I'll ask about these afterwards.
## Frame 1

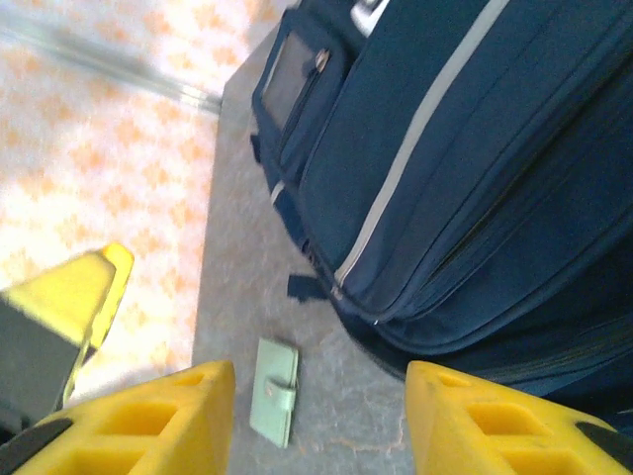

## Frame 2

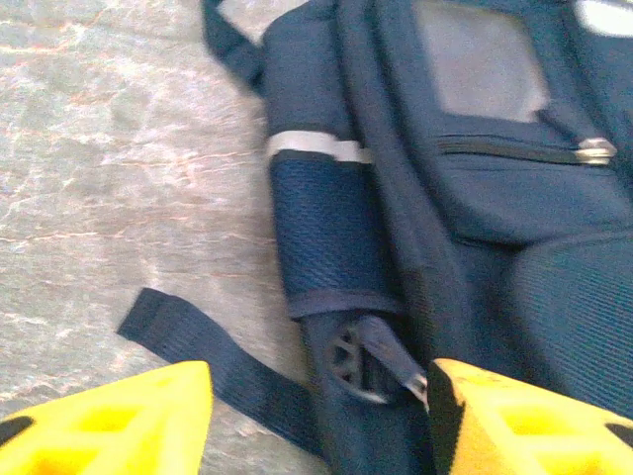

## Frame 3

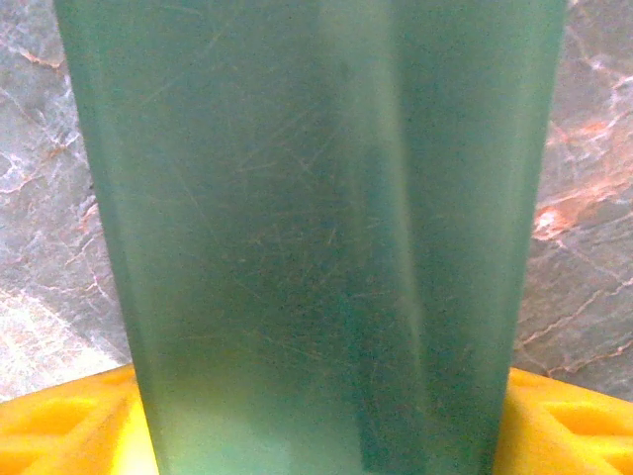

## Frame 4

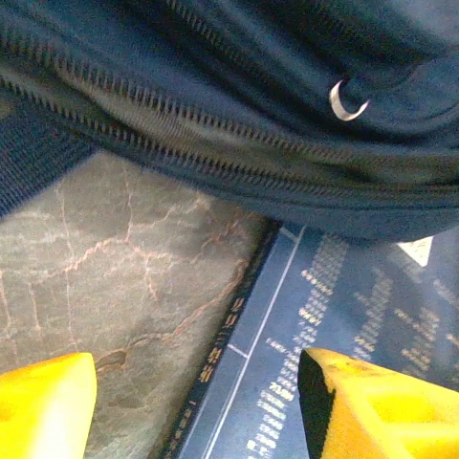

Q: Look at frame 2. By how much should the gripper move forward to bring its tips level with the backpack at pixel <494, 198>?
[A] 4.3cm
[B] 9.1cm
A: [B] 9.1cm
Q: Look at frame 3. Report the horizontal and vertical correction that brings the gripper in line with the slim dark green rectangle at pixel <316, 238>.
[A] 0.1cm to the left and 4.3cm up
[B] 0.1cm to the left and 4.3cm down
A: [A] 0.1cm to the left and 4.3cm up
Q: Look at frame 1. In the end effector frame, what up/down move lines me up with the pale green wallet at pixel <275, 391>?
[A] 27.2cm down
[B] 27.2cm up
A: [A] 27.2cm down
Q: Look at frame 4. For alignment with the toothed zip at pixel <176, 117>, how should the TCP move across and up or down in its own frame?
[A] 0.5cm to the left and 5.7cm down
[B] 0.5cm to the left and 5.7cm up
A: [B] 0.5cm to the left and 5.7cm up
